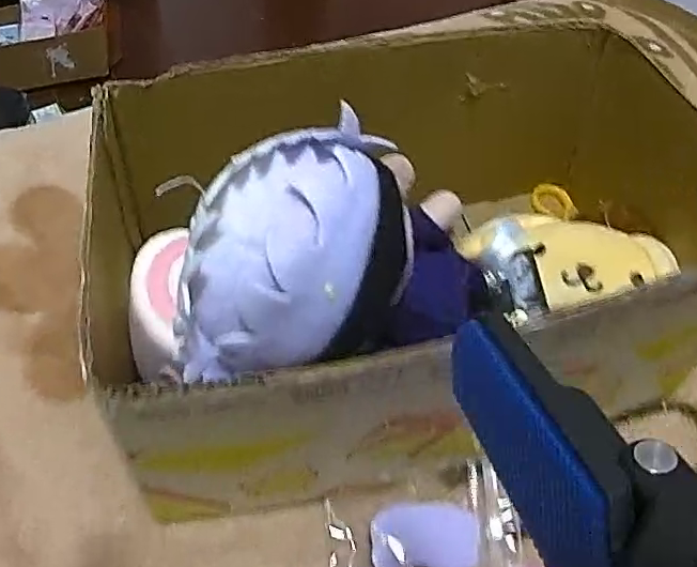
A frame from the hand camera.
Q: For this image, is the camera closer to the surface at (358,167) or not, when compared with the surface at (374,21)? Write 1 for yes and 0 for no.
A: 1
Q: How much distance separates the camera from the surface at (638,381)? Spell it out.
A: twenty-five centimetres
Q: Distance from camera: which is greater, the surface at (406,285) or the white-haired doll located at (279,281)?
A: the surface at (406,285)
